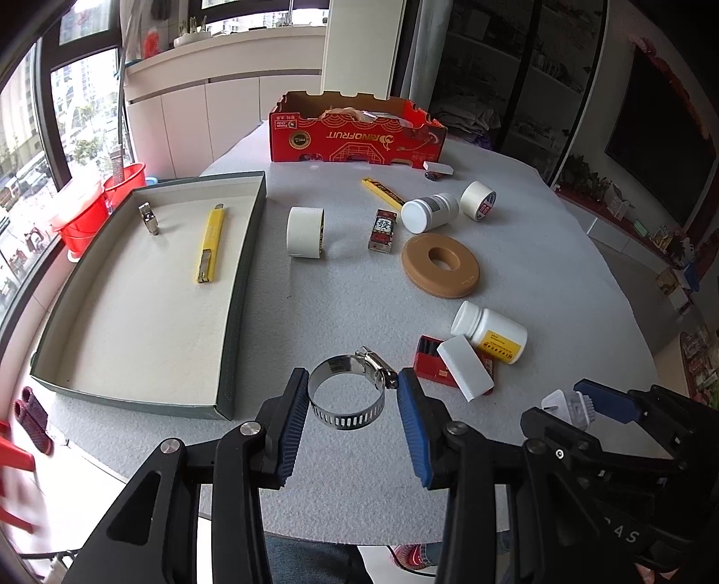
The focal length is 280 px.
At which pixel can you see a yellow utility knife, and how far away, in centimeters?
[211, 241], 25.0 centimeters

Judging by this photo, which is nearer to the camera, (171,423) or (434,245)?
(171,423)

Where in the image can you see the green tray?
(225,315)

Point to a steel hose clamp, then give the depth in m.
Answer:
[348, 390], 0.191 m

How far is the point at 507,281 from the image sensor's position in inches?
11.14

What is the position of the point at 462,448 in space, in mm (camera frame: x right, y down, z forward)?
(32, 41, 68)

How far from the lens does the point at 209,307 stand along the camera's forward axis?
215 mm

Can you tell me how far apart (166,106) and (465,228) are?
5.072 ft

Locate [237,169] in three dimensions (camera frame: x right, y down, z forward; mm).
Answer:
(-186, -223, 381)

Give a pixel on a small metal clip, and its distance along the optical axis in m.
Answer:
(148, 218), 0.240 m

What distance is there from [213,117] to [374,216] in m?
1.263

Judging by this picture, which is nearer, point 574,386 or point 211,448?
point 211,448

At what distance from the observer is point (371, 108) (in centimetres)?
52.9

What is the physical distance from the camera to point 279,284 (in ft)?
0.799

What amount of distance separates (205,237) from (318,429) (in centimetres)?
21.7

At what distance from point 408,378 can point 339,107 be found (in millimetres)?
645

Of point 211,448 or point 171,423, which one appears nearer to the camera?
point 211,448

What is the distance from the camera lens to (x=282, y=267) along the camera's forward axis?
25.6 centimetres

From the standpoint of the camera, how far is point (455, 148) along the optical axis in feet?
1.841

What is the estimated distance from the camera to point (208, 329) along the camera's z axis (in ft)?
0.664

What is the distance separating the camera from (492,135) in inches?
43.75
